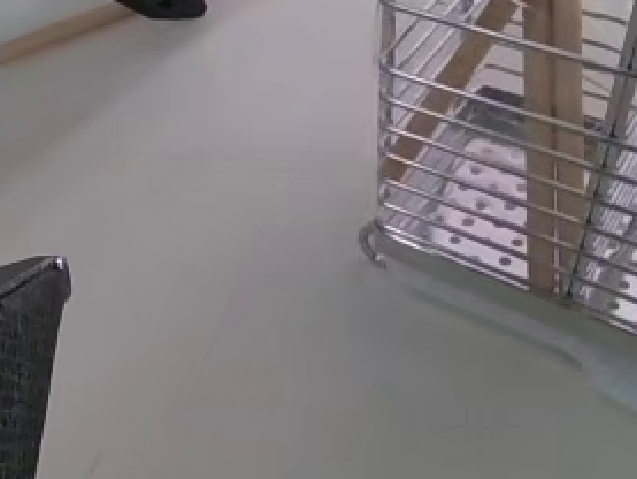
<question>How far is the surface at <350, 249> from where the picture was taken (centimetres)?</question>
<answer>I'd say 32.3 centimetres.</answer>
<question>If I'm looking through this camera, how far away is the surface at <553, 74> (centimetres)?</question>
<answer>About 24.7 centimetres from the camera.</answer>
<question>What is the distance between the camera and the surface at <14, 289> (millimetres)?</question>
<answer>Close to 86 millimetres.</answer>
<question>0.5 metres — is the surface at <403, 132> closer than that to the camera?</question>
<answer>Yes.</answer>
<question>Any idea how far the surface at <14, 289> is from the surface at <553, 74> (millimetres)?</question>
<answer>I'd say 191 millimetres.</answer>
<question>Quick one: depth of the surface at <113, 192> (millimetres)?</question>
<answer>Roughly 345 millimetres.</answer>
